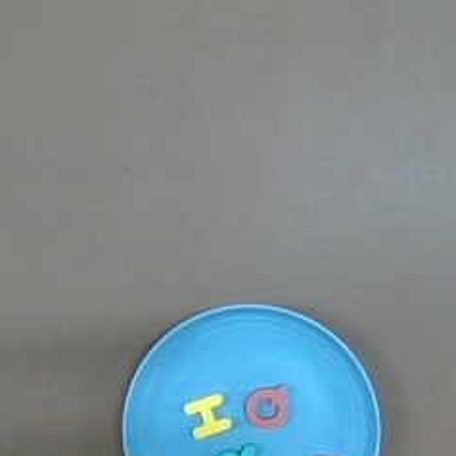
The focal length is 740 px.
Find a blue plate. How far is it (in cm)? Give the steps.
Location: (253, 430)
Endpoints: (123, 430), (380, 430)
Size in pixels = 380 - 123 = 257 px
True size ~ 19.7 cm
Distance from the camera = focal length * true size / size in pixels = 740 * 19.7 / 257 = 56.7 cm
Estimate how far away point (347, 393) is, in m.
0.58
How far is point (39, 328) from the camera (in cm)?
58.5
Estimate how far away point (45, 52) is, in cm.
56.1
